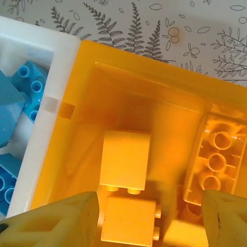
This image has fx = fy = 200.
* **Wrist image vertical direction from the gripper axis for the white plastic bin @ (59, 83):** up
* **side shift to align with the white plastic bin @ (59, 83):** left: 43 mm
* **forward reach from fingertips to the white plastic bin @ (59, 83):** 25 mm
